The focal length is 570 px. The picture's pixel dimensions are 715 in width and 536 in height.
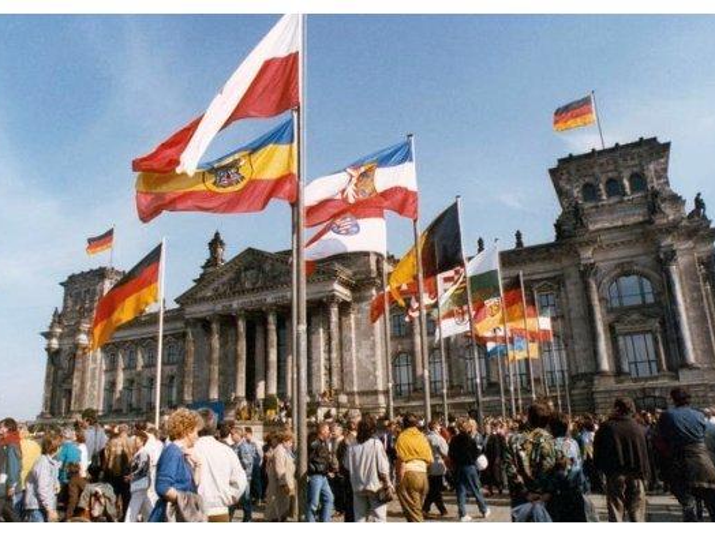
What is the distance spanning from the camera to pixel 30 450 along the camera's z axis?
1115 cm

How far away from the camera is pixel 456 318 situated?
74.3 ft

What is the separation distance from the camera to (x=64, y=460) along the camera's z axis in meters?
12.2

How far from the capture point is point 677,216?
37156 mm

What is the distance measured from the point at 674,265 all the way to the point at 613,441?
3154 cm

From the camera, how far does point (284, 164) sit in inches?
408

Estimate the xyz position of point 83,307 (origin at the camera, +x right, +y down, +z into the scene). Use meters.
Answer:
(-30.28, 4.37, 62.50)

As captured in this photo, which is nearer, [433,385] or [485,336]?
[485,336]

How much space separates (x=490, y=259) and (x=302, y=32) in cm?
1285

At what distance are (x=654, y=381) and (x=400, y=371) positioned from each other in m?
17.3

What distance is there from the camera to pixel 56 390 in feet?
196

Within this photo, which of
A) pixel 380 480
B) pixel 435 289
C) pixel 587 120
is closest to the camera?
pixel 380 480

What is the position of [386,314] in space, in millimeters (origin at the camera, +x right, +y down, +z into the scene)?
(981, 1557, 19055)

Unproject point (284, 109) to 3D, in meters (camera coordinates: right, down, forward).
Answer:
(-1.33, -2.88, 10.30)

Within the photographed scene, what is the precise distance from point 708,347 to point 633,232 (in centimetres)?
825

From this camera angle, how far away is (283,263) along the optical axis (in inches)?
1856

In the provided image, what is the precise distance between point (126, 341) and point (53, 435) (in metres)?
51.0

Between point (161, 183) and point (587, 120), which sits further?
point (587, 120)

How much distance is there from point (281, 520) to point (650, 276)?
1285 inches

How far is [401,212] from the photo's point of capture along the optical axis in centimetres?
1544

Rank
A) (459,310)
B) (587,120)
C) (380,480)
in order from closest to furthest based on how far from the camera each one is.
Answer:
(380,480)
(459,310)
(587,120)

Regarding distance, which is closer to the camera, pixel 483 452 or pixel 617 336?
pixel 483 452

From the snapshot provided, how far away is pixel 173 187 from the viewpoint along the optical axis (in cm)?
1072
